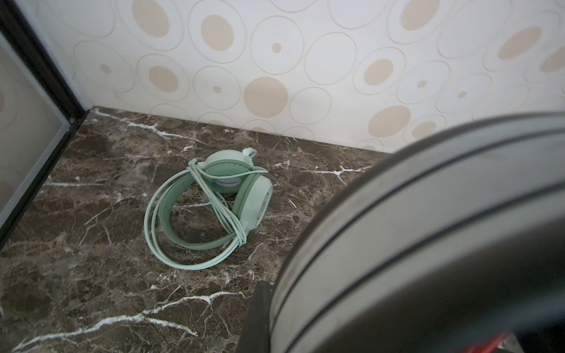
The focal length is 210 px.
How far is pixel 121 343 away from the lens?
0.293 meters

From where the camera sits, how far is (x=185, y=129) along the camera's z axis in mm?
502

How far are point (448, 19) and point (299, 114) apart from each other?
316 millimetres

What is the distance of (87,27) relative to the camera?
353 millimetres

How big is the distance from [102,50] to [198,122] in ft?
0.706

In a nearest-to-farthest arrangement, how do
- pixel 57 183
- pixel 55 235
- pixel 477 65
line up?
pixel 55 235
pixel 57 183
pixel 477 65

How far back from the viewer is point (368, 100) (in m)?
0.510

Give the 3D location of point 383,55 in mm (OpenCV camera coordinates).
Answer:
(201, -227, 424)

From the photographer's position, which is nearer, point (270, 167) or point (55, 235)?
point (55, 235)

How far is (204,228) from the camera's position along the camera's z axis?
1.314 feet

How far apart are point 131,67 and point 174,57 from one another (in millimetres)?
95

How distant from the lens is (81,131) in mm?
432

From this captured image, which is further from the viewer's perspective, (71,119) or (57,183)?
(71,119)

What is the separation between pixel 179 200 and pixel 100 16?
1.073ft

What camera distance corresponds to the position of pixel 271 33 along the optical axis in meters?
0.381

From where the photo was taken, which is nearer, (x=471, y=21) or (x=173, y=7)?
(x=173, y=7)

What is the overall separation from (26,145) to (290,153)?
0.546 metres

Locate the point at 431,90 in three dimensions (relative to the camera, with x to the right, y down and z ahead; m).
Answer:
(0.342, -0.186, 0.494)

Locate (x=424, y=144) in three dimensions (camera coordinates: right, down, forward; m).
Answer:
(0.041, -0.009, 0.062)

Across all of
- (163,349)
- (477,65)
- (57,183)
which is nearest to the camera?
(163,349)

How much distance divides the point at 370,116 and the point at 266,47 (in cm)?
31.1

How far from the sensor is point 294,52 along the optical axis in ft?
1.348

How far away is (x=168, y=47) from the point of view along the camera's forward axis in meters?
0.388
